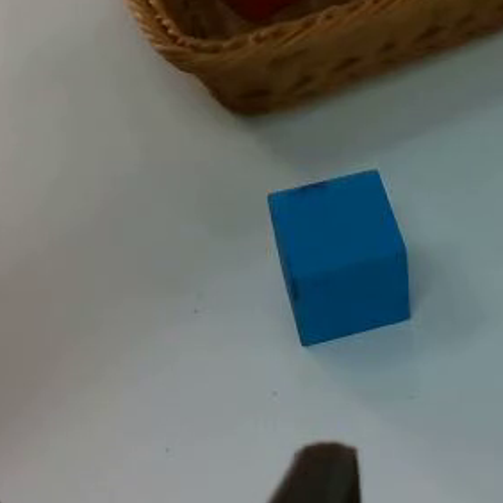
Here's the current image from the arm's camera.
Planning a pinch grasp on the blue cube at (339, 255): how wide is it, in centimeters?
5.1 centimeters

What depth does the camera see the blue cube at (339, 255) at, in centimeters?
44.1 centimeters

